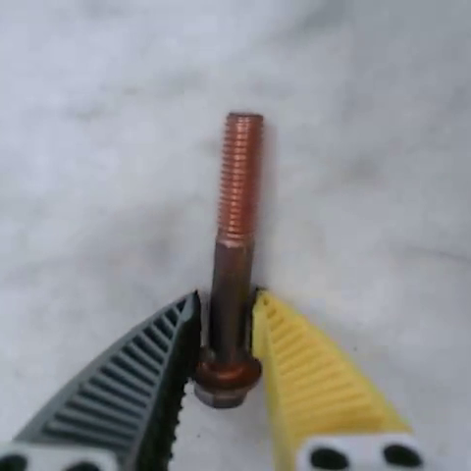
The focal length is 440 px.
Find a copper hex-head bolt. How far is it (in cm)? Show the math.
Location: (228, 372)
Edge pixels: (224, 407), (259, 115)
Size in the image = √((259 − 224)² + (407 − 115)²) = 294 px
Physical size ≈ 8.0 cm
Depth = focal length × physical size ÷ size in the image = 440 × 8.0 ÷ 294 = 12.0 cm
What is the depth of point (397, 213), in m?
0.115
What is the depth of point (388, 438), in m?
0.080
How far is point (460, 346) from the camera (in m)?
0.127
